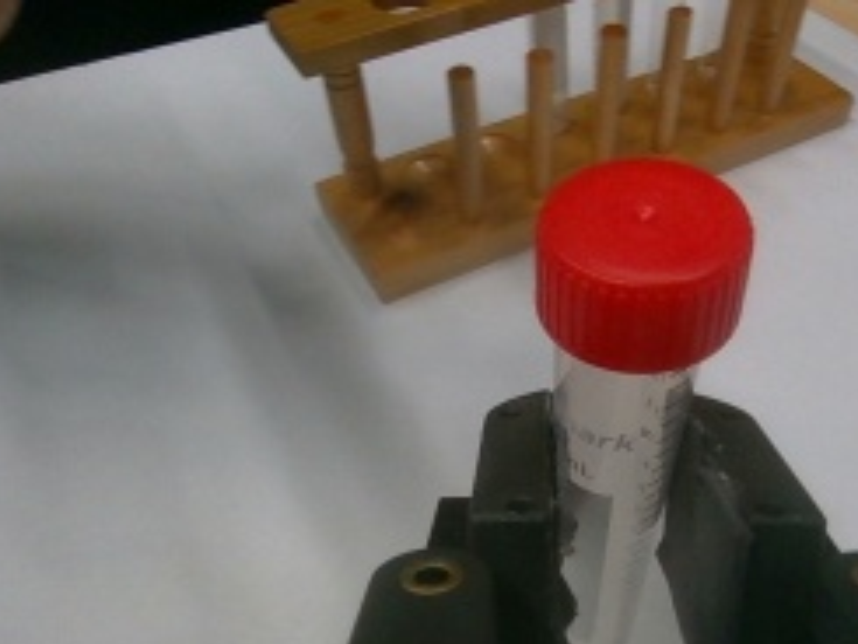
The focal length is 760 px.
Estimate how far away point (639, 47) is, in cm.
41.1
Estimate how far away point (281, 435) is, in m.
0.251
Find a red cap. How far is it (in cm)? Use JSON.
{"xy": [646, 218], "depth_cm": 6.7}
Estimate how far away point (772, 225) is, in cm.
31.5
